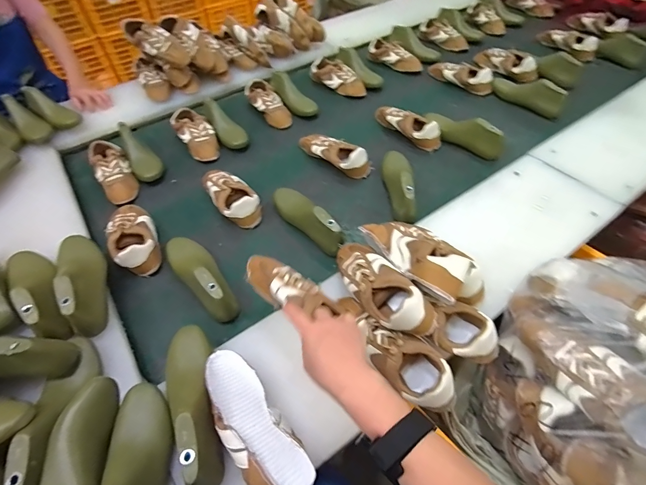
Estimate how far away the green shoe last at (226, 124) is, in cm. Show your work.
Edges: (203, 103), (247, 147)
True span across the view ≈ 18.9 cm
Span in pixels = sqrt((247 - 203)^2 + (147 - 103)^2) = 62 px
Focal length ≈ 340 px
Depth = focal length * true span / span in pixels = 340 * 18.9 / 62 = 103.6 cm
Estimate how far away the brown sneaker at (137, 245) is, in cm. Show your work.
Edges: (134, 204), (134, 274)
True span across the view ≈ 15.9 cm
Span in pixels = 274 - 204 = 70 px
Depth = focal length * true span / span in pixels = 340 * 15.9 / 70 = 77.2 cm
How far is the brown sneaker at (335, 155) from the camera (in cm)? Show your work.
Edges: (302, 137), (369, 173)
True span across the view ≈ 21.3 cm
Span in pixels = sqrt((369 - 302)^2 + (173 - 137)^2) = 76 px
Depth = focal length * true span / span in pixels = 340 * 21.3 / 76 = 95.3 cm
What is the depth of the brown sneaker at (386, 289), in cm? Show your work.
Edges: (338, 250), (432, 332)
True span across the view ≈ 21.6 cm
Span in pixels = sqrt((432 - 338)^2 + (332 - 250)^2) = 125 px
Depth = focal length * true span / span in pixels = 340 * 21.6 / 125 = 58.8 cm
